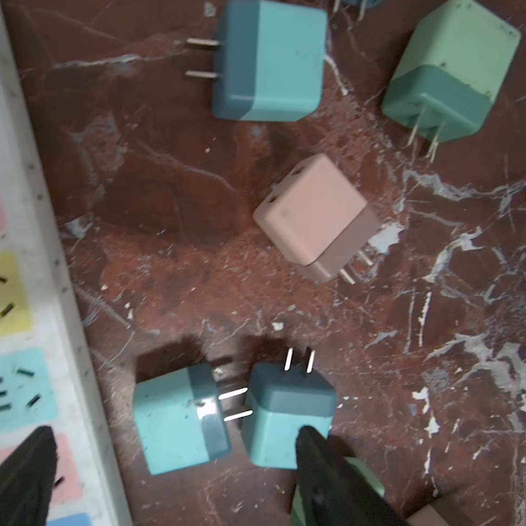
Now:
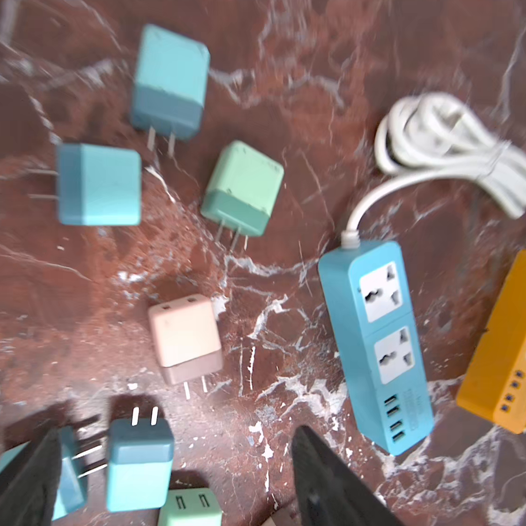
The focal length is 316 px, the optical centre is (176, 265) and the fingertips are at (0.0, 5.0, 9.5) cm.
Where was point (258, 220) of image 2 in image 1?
[476, 110]
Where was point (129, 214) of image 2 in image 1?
[307, 96]
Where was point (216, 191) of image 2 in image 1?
[422, 67]
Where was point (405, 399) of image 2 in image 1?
out of view
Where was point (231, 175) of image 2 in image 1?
[448, 42]
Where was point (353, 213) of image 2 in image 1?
out of view
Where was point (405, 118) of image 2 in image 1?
out of view
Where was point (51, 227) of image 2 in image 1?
[198, 123]
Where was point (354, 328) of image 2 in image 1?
out of view
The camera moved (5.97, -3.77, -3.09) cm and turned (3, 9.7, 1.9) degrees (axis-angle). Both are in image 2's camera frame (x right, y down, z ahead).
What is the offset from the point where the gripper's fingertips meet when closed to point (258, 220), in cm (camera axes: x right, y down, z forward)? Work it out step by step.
Same point in image 1: (476, 110)
Lens distortion: small
Without the rotation = (476, 110) rotated by (-3, -9.7, -1.9) degrees = (379, 140)
Disparity in x = 379 - 258 = 121 px
Pixels from centre = 379 - 176 = 203 px
Depth = (focal length * move right - pixels from centre * move ahead) / disparity = (316 * 5.97 - 203 * (-3.09)) / 121 = (1886.52 - (-627.27)) / 121 = 2513.79 / 121 = 20.8 cm
Right of the camera ≈ 5.4 cm
Down from the camera ≈ -2.7 cm
From the fingertips = (right, down, depth) - fingertips = (5.4, -2.7, 20.8) - (0.0, 5.0, 9.5) = (5.4, -7.7, 11.3) cm
Between the fingers? no
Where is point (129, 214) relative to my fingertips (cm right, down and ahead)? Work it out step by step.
Same point in image 1: (307, 96)
Lens distortion: small
Without the rotation = (307, 96) rotated by (-3, -9.7, -1.9) degrees = (241, 122)
Disparity in x = 241 - 129 = 112 px
Pixels from centre = 241 - 176 = 65 px
Depth = (focal length * move right - pixels from centre * move ahead) / disparity = (316 * 5.97 - 65 * (-3.09)) / 112 = (1886.52 - (-200.85)) / 112 = 2087.37 / 112 = 18.6 cm
Right of the camera ≈ -2.8 cm
Down from the camera ≈ -2.8 cm
From the fingertips = (right, down, depth) - fingertips = (-2.8, -2.8, 18.6) - (0.0, 5.0, 9.5) = (-2.8, -7.8, 9.1) cm
Between the fingers? no
